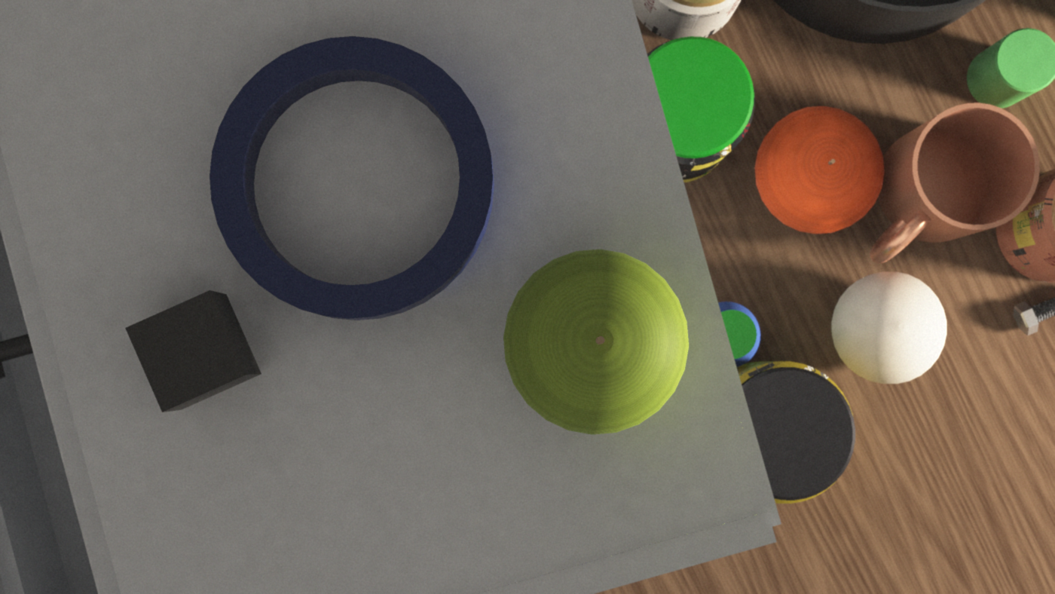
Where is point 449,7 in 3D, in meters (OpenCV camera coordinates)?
(-0.029, -0.106, 0.605)

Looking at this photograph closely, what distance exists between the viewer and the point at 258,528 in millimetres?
597

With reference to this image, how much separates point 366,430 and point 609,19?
0.572ft

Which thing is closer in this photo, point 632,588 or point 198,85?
point 198,85

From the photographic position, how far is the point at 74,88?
60.3 cm

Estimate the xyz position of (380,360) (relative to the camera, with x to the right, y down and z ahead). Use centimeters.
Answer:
(-5.4, 2.3, 59.9)

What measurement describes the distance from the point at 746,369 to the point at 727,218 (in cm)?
12.8

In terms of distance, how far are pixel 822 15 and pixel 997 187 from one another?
0.161 meters

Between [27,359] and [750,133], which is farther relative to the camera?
[750,133]

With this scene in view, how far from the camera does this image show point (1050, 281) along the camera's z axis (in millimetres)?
1082

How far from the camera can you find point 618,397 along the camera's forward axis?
0.545 metres

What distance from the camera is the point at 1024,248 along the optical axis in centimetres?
104.4

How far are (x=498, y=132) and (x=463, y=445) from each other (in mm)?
115

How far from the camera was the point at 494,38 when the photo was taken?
23.78 inches

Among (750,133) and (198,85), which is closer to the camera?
(198,85)

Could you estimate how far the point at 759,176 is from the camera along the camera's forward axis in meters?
1.055

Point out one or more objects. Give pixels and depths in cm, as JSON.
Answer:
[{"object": "ball", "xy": [888, 327], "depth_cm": 102.4}]

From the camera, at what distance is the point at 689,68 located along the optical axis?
0.975m
